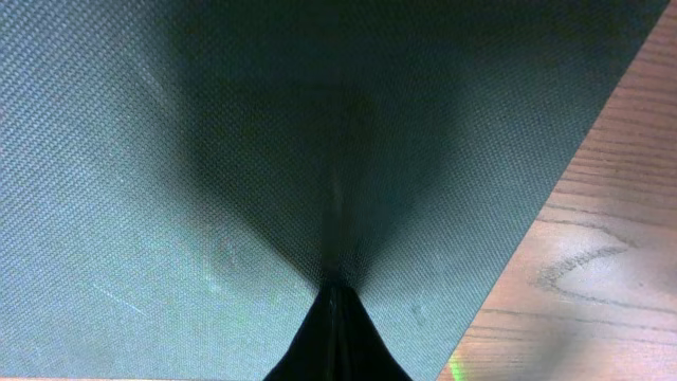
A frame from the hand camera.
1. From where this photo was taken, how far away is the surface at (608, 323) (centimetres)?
26.1 cm
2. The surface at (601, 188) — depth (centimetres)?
19.3 cm
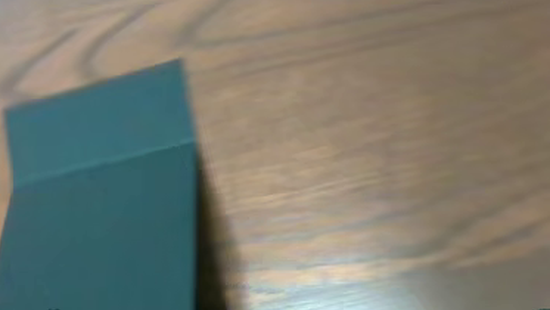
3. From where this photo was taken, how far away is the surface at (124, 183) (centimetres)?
43.8 cm
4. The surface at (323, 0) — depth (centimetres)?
41.7 cm
